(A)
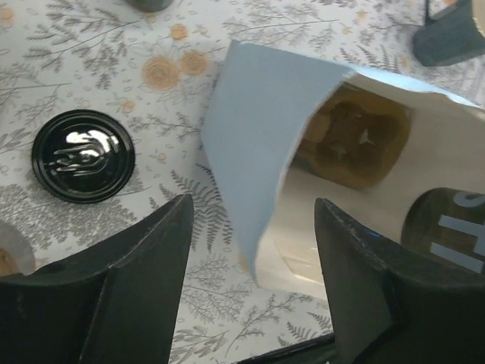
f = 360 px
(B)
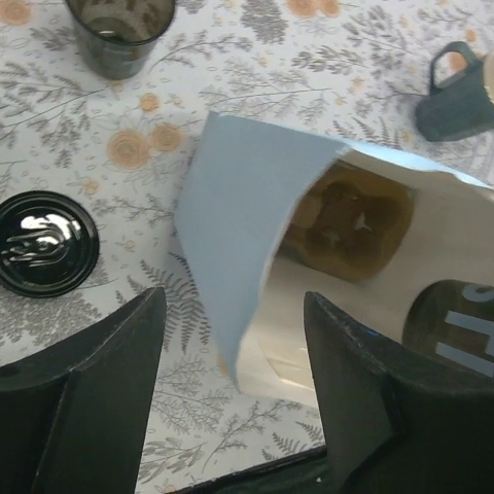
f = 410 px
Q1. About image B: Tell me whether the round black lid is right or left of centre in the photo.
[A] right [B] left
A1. B

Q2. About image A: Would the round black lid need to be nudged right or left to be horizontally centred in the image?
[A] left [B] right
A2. B

